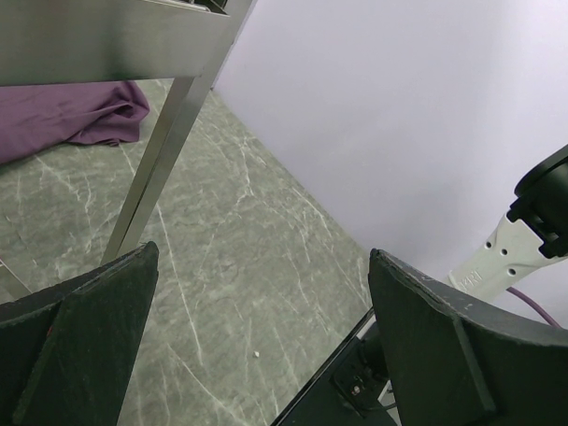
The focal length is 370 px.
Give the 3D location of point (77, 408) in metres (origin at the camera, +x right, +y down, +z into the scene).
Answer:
(-0.052, 0.049, 0.090)

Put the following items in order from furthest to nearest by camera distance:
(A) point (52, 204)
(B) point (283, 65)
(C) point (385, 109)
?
(B) point (283, 65)
(C) point (385, 109)
(A) point (52, 204)

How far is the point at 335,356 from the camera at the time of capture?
1.863ft

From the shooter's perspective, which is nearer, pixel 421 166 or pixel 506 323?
pixel 506 323

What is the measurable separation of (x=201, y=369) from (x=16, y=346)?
399mm

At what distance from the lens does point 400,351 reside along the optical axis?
0.362 feet

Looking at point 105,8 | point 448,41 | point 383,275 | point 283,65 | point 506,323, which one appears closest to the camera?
point 506,323

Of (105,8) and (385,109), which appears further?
(385,109)

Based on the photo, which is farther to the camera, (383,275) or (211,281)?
(211,281)

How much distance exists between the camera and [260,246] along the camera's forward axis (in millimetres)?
649

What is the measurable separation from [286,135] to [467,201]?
0.444 metres

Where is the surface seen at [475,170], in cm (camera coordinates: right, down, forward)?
(36.9, -8.2, 70.8)

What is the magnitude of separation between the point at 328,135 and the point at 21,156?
0.605m

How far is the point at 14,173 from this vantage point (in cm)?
47.1

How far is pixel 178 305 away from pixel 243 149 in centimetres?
47.2

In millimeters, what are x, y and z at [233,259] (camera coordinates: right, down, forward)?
(-82, 74, 589)

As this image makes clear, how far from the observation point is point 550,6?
23.65 inches

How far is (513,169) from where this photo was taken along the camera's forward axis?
67.3cm

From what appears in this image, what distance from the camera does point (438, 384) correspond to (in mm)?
85

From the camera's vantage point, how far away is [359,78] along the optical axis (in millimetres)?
795

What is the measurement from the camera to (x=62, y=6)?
9.4cm

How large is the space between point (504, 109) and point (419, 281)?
69.4 centimetres

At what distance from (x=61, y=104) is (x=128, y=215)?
0.436 meters
